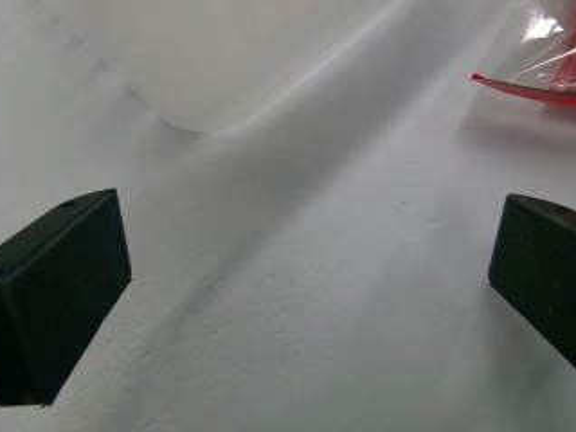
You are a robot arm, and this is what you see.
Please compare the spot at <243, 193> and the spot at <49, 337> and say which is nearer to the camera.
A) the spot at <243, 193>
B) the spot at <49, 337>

B

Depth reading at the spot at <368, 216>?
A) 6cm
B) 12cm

B

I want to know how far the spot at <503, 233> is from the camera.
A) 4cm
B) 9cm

B

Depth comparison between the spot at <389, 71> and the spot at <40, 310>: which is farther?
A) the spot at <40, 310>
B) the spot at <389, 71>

B

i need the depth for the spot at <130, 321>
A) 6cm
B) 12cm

B

